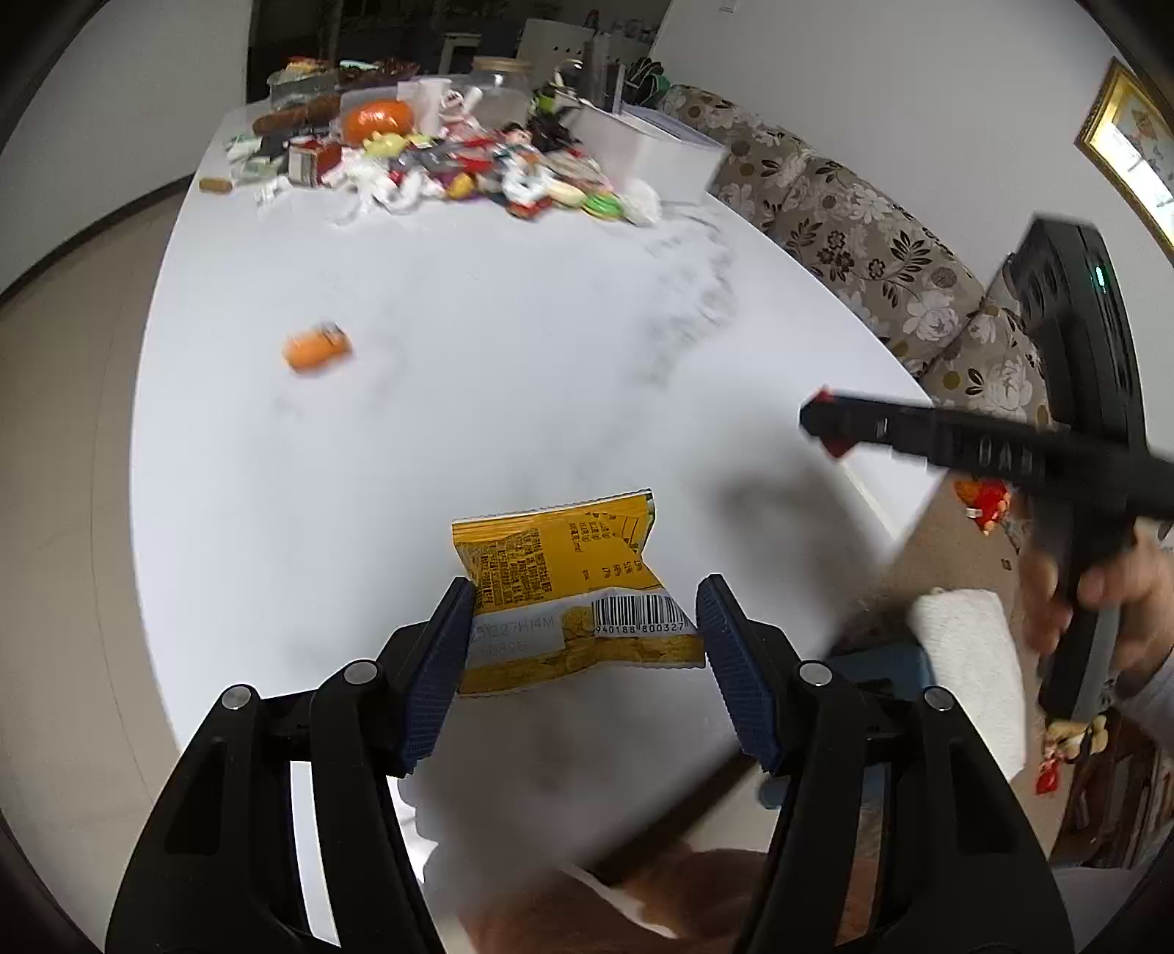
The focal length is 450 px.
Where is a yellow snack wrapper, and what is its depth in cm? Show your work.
Location: (569, 597)
Endpoints: (559, 508), (581, 669)
Size in pixels = √((581 - 559)² + (669 - 508)²) = 162 px
True size ≈ 4.6 cm
Depth = focal length × true size / size in pixels = 450 × 4.6 / 162 = 12.8 cm
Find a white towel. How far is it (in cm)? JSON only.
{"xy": [960, 627], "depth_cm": 58.9}
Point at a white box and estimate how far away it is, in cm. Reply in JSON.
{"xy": [642, 144], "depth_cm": 44.2}
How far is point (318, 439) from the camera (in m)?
0.228
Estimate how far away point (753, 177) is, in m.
1.370
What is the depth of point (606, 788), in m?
0.174
